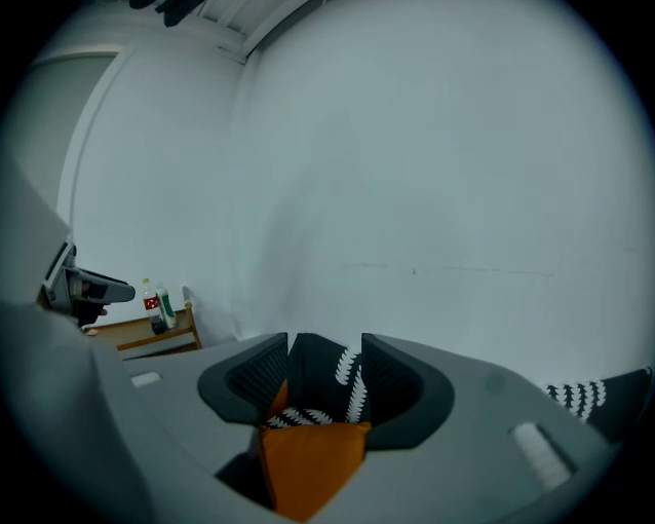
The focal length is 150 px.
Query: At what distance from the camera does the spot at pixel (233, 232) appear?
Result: Roughly 89.6 cm
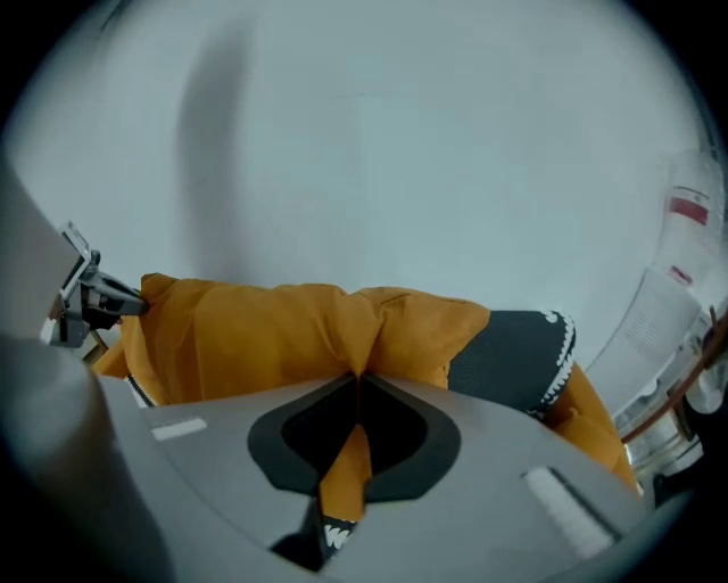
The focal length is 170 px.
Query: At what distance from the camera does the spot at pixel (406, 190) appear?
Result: Roughly 23.5 cm
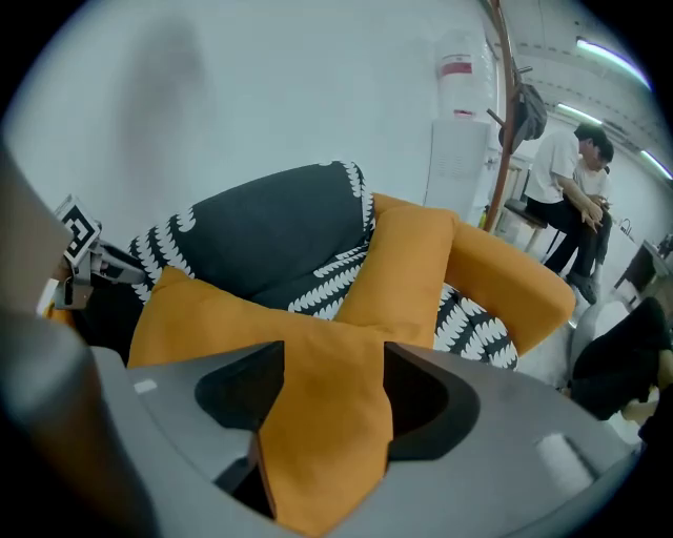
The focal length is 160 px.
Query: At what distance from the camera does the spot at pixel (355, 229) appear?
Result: Roughly 48.5 cm
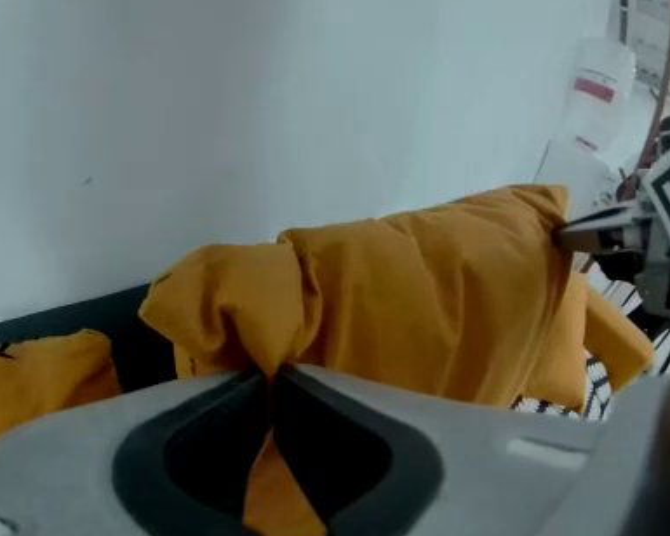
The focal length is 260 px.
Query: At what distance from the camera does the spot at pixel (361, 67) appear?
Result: Roughly 24.7 cm
